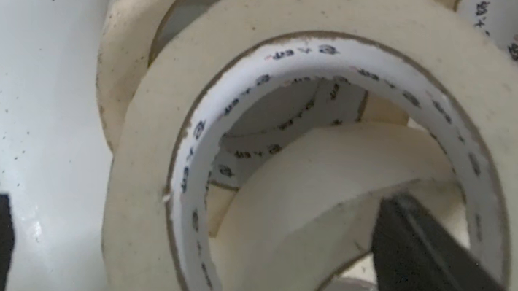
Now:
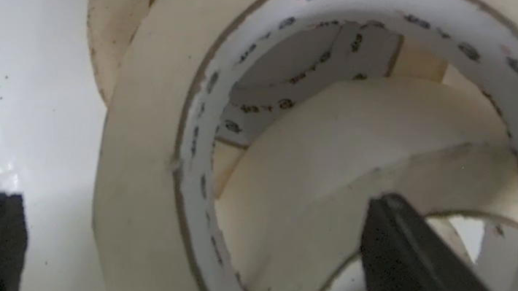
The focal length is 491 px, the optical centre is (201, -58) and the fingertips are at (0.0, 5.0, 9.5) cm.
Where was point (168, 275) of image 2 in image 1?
[160, 286]
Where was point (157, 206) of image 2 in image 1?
[152, 230]
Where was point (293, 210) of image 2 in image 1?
[272, 242]
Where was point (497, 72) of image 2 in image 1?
[432, 114]
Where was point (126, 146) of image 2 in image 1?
[127, 183]
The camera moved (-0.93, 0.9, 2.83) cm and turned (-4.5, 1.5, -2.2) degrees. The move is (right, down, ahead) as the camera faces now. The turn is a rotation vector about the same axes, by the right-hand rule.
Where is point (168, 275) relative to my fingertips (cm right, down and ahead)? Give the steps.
Match in image 1: (160, 286)
Lens distortion: small, but non-square pixels can throw off triangulation
Depth ≈ 9.3 cm
Right of the camera ≈ -0.6 cm
Down from the camera ≈ 5.9 cm
Offset = (right, down, depth) − fingertips = (-0.6, 5.9, 9.3) − (0.0, 5.0, 9.5) = (-0.6, 0.9, -0.2) cm
Between the fingers? yes
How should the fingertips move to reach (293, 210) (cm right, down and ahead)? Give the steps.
Match in image 1: (272, 242)
Lens distortion: small
Without the rotation = (272, 242) rotated by (4.5, -1.5, 2.2) degrees = (246, 193)
Shift in x = 246 − 293 = -47 px
Pixels from centre = 246 − 201 = 45 px
Depth = (focal length × move right − pixels from centre × move ahead) / shift = (491 × (-0.93) − 45 × 2.83) / (-47) = (-456.63 − 127.35) / (-47) = -583.98 / (-47) = 12.4 cm
Right of the camera ≈ 2.3 cm
Down from the camera ≈ 6.4 cm
Offset = (right, down, depth) − fingertips = (2.3, 6.4, 12.4) − (0.0, 5.0, 9.5) = (2.3, 1.4, 2.9) cm
Between the fingers? no
